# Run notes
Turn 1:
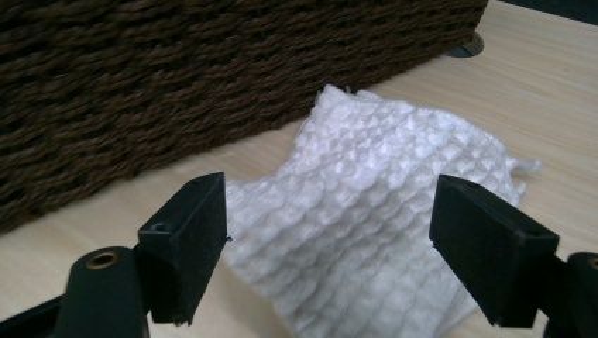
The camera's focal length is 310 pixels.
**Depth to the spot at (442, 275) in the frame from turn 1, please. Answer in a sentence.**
Measured from the camera, the spot at (442, 275) in the frame from turn 1 is 162mm away.

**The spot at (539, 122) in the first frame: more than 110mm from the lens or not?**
Yes.

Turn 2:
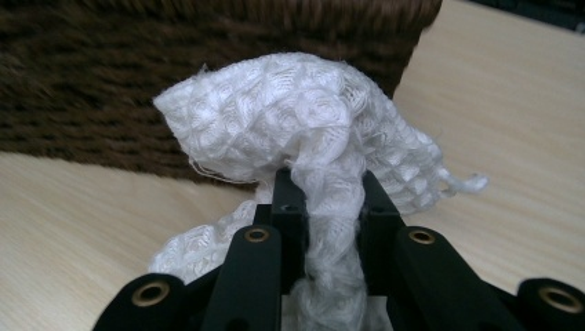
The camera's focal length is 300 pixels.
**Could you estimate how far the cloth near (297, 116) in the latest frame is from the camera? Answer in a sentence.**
The depth of the cloth near (297, 116) in the latest frame is 80mm.

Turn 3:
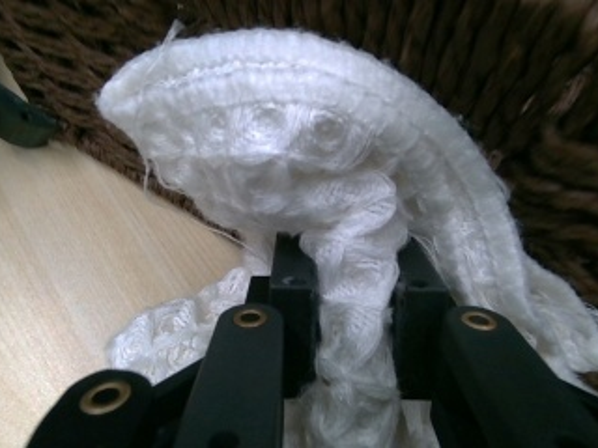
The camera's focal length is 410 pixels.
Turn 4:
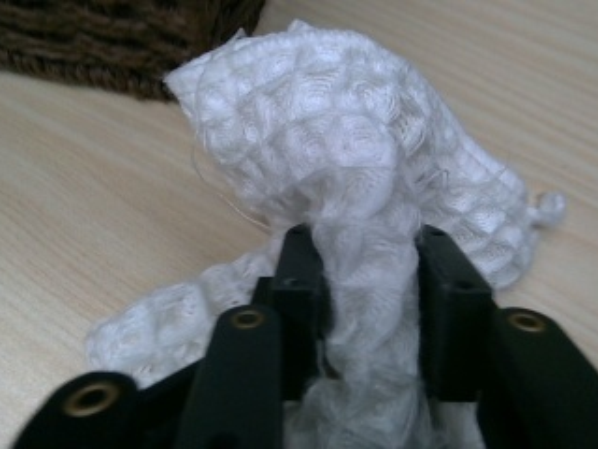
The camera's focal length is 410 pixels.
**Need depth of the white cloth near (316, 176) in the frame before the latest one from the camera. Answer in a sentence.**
The camera sees the white cloth near (316, 176) in the frame before the latest one at a depth of 81mm.

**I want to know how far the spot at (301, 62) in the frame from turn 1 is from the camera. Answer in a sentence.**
The depth of the spot at (301, 62) in the frame from turn 1 is 190mm.

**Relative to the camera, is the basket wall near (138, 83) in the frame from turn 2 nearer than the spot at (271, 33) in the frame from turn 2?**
No.

